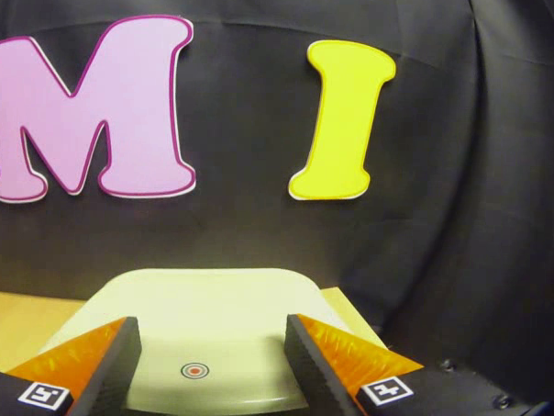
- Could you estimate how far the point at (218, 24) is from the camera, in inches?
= 13
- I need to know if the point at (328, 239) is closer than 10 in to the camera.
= No.
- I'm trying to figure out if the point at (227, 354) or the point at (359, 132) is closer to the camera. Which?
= point at (227, 354)
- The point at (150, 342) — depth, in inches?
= 7
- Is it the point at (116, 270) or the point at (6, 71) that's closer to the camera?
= point at (6, 71)
